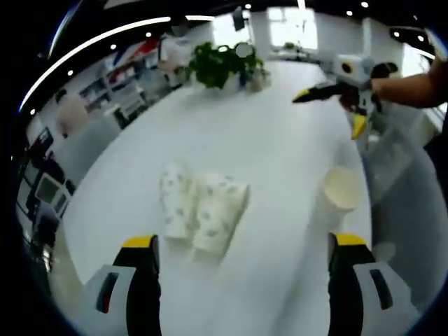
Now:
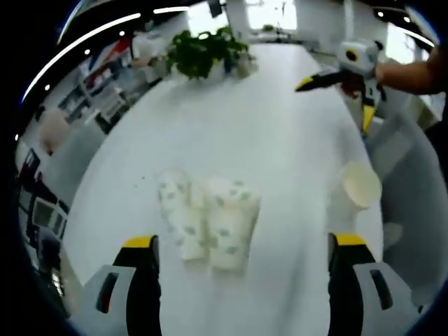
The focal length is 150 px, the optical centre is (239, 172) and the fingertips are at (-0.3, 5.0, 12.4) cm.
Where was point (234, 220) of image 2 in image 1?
[219, 208]
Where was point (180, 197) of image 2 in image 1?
[178, 185]
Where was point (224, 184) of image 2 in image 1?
[217, 177]
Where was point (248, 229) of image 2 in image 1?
[232, 219]
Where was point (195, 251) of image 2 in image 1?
[181, 231]
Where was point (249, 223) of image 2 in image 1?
[234, 214]
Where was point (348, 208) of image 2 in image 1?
[329, 210]
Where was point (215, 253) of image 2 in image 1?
[198, 235]
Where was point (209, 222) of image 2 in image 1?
[197, 208]
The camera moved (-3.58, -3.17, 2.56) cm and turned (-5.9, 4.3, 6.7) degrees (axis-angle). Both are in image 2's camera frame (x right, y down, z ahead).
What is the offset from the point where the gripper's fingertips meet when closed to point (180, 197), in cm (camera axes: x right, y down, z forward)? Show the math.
Match in image 1: (178, 185)
Lens distortion: small
Without the rotation = (178, 185) rotated by (5.9, -4.3, -6.7) degrees = (166, 178)
Parallax in y = 178 - 197 = -19 px
Pixels from centre = 178 - 172 = 6 px
Depth = (focal length * move down - pixels from centre * move ahead) / parallax = (150 * (-3.17) - 6 * 2.56) / (-19) = (-475.5 - 15.36) / (-19) = -490.86 / (-19) = 25.8 cm
Right of the camera ~ -11.0 cm
Down from the camera ~ 4.6 cm
Offset = (right, down, depth) - fingertips = (-11.0, 4.6, 25.8) - (-0.3, 5.0, 12.4) = (-10.7, -0.4, 13.4) cm
If I closed now, would that point be between the fingertips? no
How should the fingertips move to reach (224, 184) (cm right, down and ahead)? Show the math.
Match in image 1: (217, 177)
Lens distortion: small
Without the rotation = (217, 177) rotated by (5.9, -4.3, -6.7) degrees = (205, 165)
Parallax in x = 205 - 224 = -19 px
Pixels from centre = 205 - 239 = -34 px
Depth = (focal length * move right - pixels from centre * move ahead) / parallax = (150 * (-3.58) - (-34) * 2.56) / (-19) = (-537 - (-87.04)) / (-19) = -449.96 / (-19) = 23.7 cm
Right of the camera = (x - centre x) * depth / focal length = (224 - 239) * 23.7 / 150 = -2.4 cm
Down from the camera = (y - centre y) * depth / focal length = (184 - 172) * 23.7 / 150 = 1.9 cm
Offset = (right, down, depth) - fingertips = (-2.4, 1.9, 23.7) - (-0.3, 5.0, 12.4) = (-2.1, -3.1, 11.3) cm
If I closed now, would that point be between the fingertips? no
